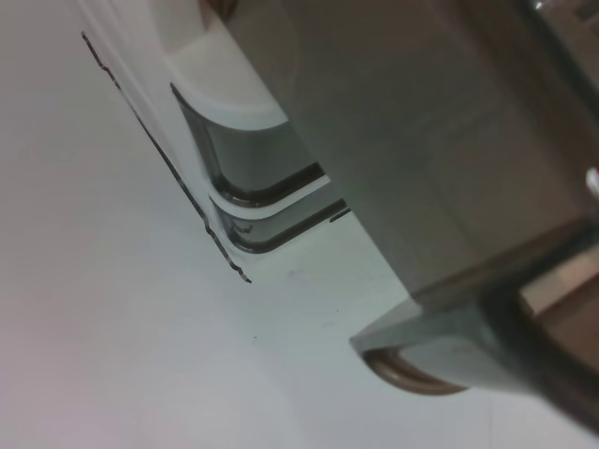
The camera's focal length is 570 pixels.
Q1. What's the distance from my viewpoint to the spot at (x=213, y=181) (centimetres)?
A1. 21.3 cm.

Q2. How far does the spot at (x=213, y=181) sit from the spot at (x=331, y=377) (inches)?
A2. 6.0 in.

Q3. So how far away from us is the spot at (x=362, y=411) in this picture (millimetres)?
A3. 316 mm.

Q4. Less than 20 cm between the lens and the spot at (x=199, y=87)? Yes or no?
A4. Yes.

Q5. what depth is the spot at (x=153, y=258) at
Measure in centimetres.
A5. 32.8 cm.

